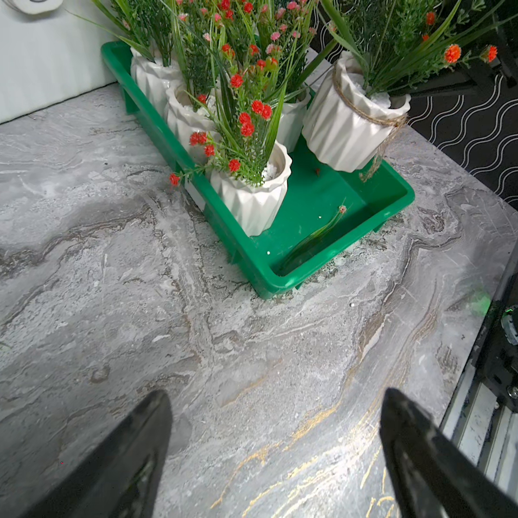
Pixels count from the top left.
How far ahead of your fingertips is the pot at pixel (342, 137), counting only the way the gripper faces? I need it in millimeters.
249 mm
Tell me the sideways distance I'd have to cover to line up with the pot at pixel (342, 137). I need it in millimeters.
right: 66 mm
How far is the orange-flowered potted gypsophila at pixel (403, 40) from the tool's pointing line, up or down, in the wrist camera image? I need it in millimeters.
up: 122 mm
vertical gripper-frame offset to the pot at pixel (342, 137)? I need it in millimeters.
up: 46 mm
